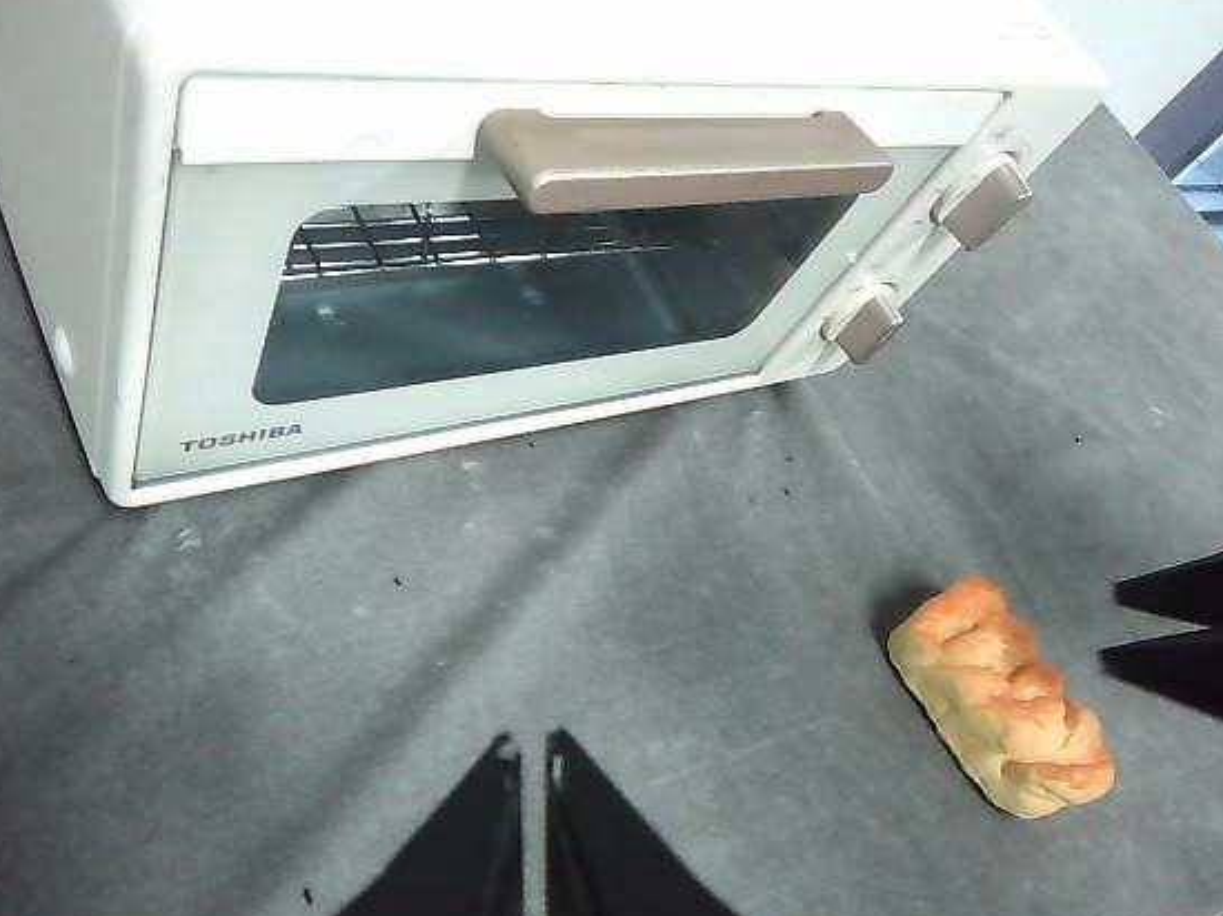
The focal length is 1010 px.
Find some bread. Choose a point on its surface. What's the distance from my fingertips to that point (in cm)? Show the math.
Where the fingertips would meet: pixel (534, 725), depth ≈ 13.3 cm
Bread: pixel (1030, 743), depth ≈ 42.3 cm
Forward = object depth - fingertip depth = 42.3 - 13.3 = 29.0 cm
Right of the fingertips ≈ 20.7 cm
Down from the fingertips ≈ 6.6 cm
Distance = √(forward² + right² + down²) = √(29.0² + 20.7² + 6.6²) = 36.2 cm
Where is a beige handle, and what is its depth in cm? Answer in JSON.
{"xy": [565, 163], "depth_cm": 24.8}
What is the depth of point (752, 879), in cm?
38.8
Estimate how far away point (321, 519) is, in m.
0.398
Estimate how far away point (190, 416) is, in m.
0.315
